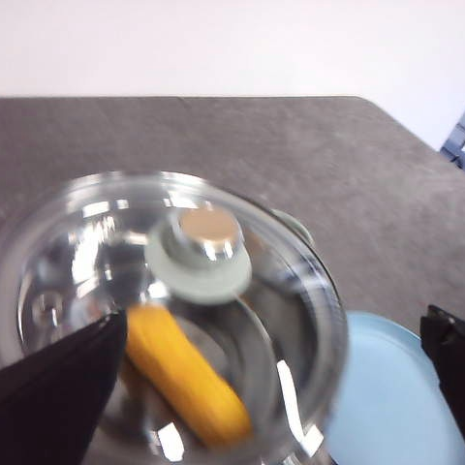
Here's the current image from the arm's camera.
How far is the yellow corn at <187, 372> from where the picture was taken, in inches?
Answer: About 12 in.
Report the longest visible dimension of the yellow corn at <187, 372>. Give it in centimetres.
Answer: About 13 cm.
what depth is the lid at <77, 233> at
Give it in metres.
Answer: About 0.33 m.
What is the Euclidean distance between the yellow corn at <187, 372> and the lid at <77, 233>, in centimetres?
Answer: About 13 cm.
